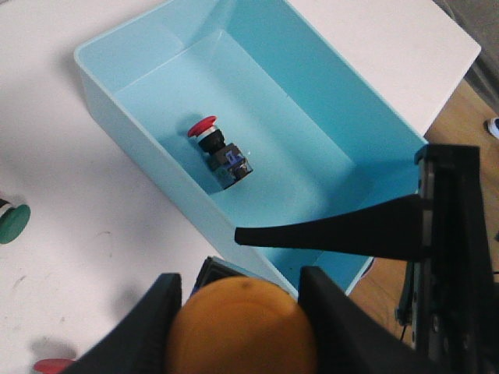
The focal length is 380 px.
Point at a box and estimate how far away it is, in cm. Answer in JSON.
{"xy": [328, 149], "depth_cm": 49.3}
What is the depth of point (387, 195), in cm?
44.2
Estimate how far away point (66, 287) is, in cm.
35.9
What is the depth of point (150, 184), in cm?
41.4
